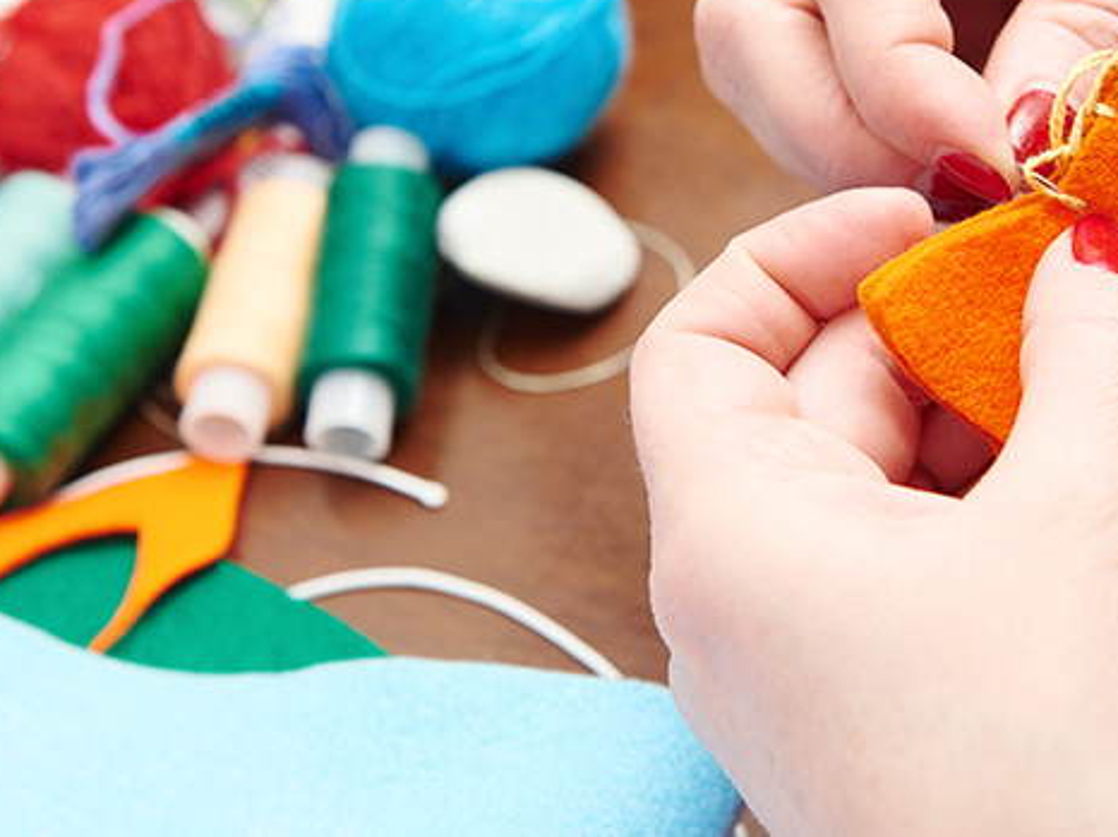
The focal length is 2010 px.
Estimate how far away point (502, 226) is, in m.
0.380
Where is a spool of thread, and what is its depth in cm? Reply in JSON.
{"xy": [370, 296], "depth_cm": 36.7}
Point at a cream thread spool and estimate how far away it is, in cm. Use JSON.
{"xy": [253, 315], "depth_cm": 37.2}
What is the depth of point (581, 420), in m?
0.358
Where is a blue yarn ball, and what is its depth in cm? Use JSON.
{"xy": [481, 27], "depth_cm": 38.9}
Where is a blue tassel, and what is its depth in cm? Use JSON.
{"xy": [209, 133], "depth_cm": 39.4}
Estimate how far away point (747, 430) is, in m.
0.273
